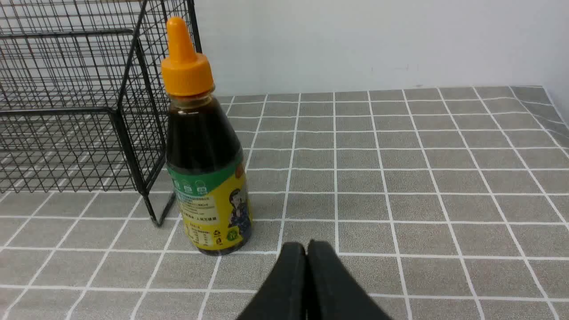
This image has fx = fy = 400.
> how far between the spot at (516, 121) and the spot at (321, 223)
(in centimeters)
about 30.6 cm
> Estimate the true distance between the spot at (356, 70) and the spot at (110, 248). (in centimeters)
about 40.1 cm
> Does the spot at (13, 148) lie farther from the camera than the spot at (321, 223)? (Y/N)
Y
> Of the spot at (347, 216) and the spot at (516, 121), which lies nearer to the camera?
the spot at (347, 216)
> Can you tell how far the spot at (110, 248) is from the camera? (in centimeters)
about 36.5 cm
